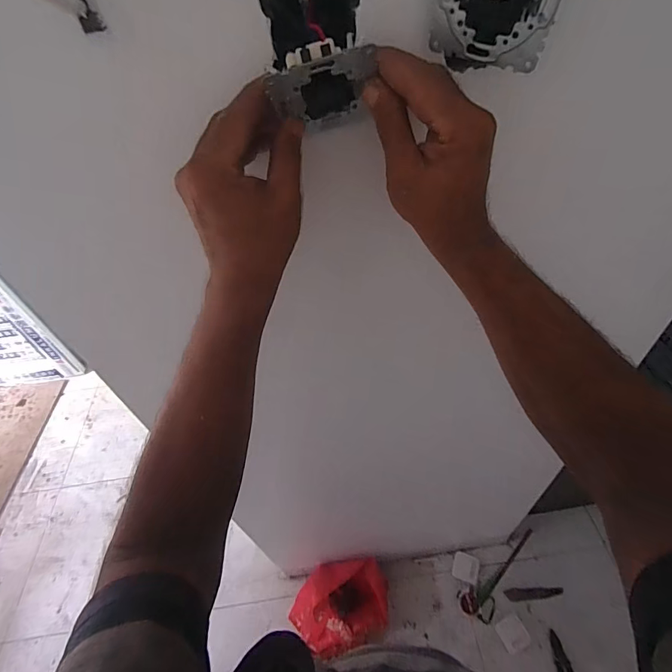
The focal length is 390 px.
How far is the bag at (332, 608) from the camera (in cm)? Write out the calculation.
Edge pixels: (337, 561), (337, 656)
Real size ≈ 28.5 cm
Apparent size = 656 − 561 = 95 px
Distance = focal length × real size ÷ apparent size = 390 × 28.5 ÷ 95 = 117.0 cm
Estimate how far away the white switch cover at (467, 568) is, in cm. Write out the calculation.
Edge pixels: (465, 552), (465, 583)
Real size ≈ 10.2 cm
Apparent size = 583 − 552 = 31 px
Distance = focal length × real size ÷ apparent size = 390 × 10.2 ÷ 31 = 128.3 cm
